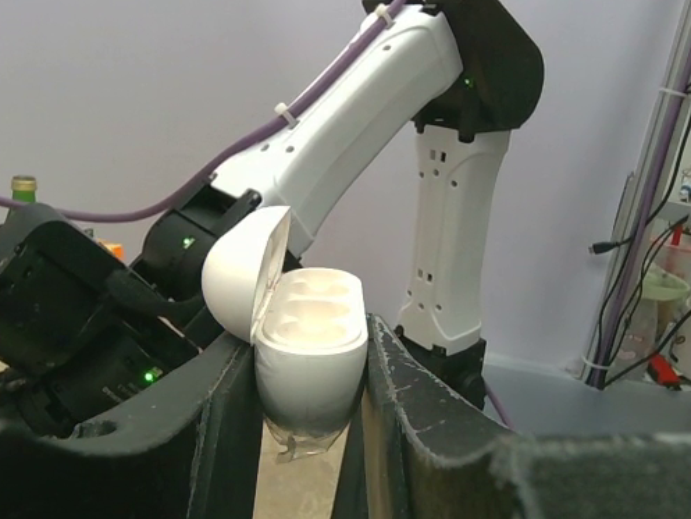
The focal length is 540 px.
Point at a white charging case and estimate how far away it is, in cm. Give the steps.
Position in the image: (302, 317)
Edges: (243, 219), (349, 415)
Size in the image = √((349 − 243)² + (415 − 219)²) = 223 px
True size ≈ 5.2 cm
Distance = focal length × true size / size in the image = 540 × 5.2 / 223 = 12.6 cm
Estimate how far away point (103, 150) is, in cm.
82.7
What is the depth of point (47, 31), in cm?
79.3
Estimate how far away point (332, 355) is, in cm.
10.7
